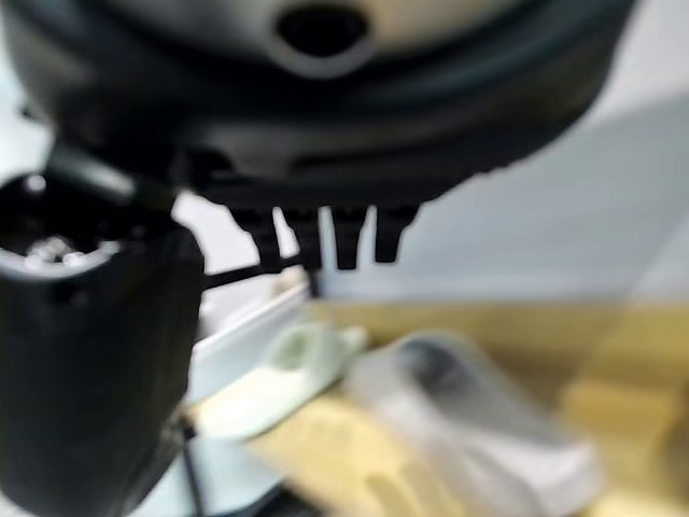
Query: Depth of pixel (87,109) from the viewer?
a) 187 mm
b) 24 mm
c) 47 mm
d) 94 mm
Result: c)
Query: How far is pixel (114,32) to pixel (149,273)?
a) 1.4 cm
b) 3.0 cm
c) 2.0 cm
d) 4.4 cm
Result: d)
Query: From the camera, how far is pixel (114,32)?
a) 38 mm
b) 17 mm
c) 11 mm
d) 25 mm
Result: a)
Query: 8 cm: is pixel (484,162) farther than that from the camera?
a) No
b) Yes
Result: a)
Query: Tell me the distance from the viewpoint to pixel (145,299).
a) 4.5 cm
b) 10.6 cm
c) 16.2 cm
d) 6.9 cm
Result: d)
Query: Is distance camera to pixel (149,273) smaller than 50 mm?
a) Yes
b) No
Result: b)
